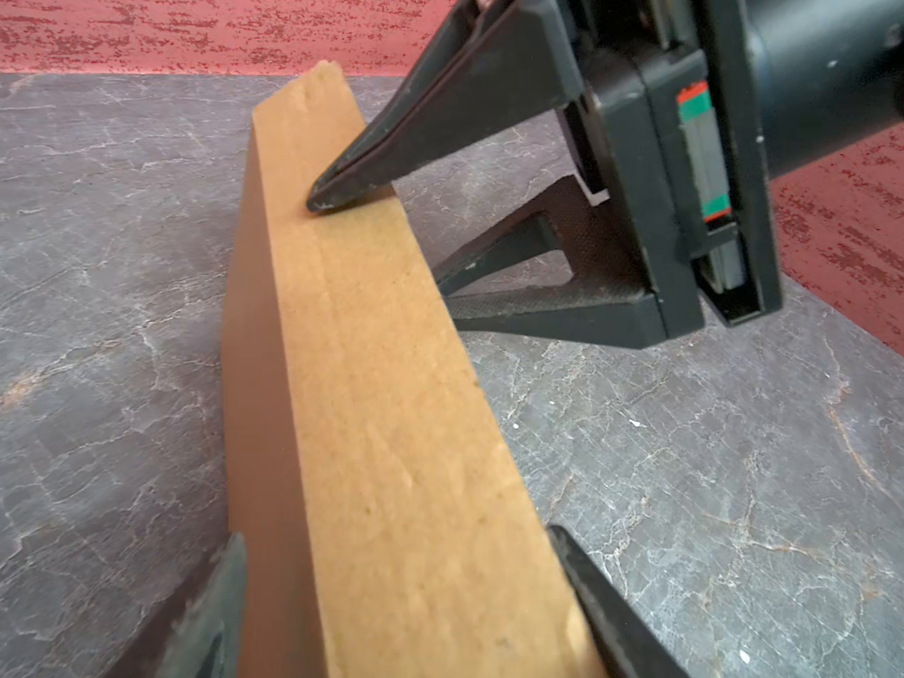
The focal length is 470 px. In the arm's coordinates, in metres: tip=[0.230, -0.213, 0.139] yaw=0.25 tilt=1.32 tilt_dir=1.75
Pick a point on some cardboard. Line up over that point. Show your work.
Cardboard: pixel (412, 603)
Going straight down, the gripper lands at: (386, 560)
Offset right in the image ≈ -0.001 m
Offset up in the image ≈ -0.012 m
Image right, in the arm's axes = (cos(yaw), sin(yaw)) = (cos(0.25), sin(0.25)) = (0.969, 0.247)
Image up, in the arm's axes = (-sin(yaw), cos(yaw)) = (-0.247, 0.969)
Move = offset right × image right + offset up × image up = -0.001 × (0.969, 0.247) + (-0.012) × (-0.247, 0.969) = (0.002, -0.012) m
Goal = tip + move = (0.230, -0.213) + (0.002, -0.012) = (0.232, -0.225) m
Distance to move = √(0.002² + (-0.012)²) = 0.012 m
Lined up before the move (within 0.02 m)? 0.012 < 0.02, so yes
